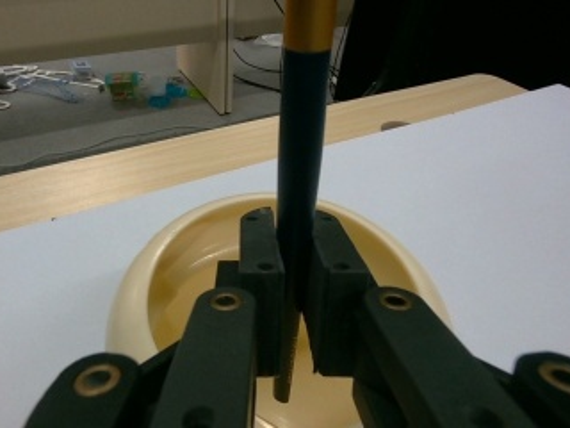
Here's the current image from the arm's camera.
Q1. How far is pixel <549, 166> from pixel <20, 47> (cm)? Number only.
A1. 141.4

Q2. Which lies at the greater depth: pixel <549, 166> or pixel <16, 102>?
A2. pixel <16, 102>

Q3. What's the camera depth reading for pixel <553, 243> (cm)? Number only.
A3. 29.0

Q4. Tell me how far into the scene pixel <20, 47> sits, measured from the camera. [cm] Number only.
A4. 114.6

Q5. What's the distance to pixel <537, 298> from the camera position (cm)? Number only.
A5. 24.9

